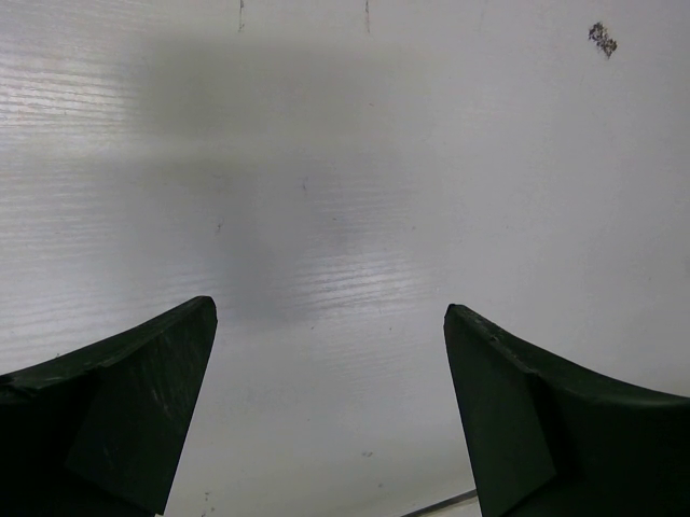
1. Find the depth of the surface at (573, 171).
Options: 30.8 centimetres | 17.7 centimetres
30.8 centimetres
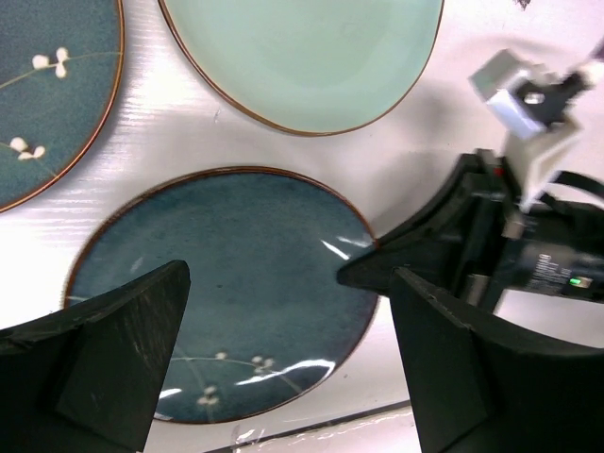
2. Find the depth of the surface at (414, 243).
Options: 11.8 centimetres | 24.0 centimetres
24.0 centimetres
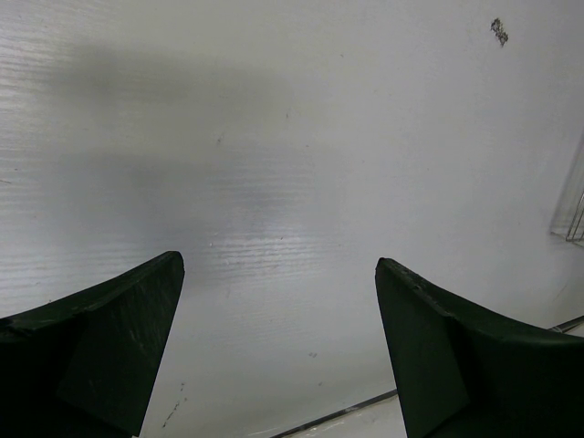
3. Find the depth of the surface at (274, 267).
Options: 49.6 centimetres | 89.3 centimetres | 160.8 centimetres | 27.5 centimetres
27.5 centimetres
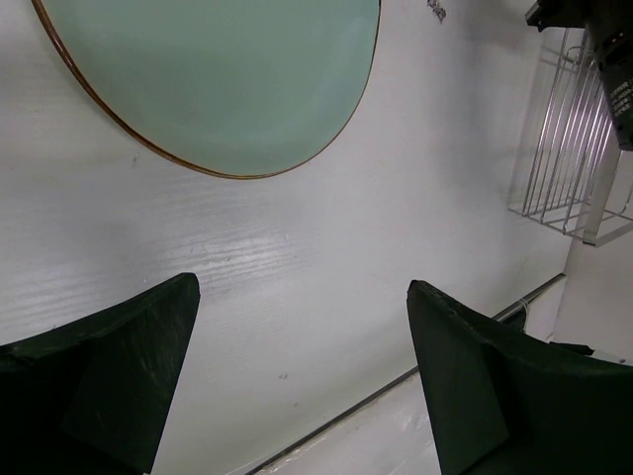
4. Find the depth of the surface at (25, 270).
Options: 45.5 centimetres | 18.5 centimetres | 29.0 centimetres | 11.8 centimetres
18.5 centimetres
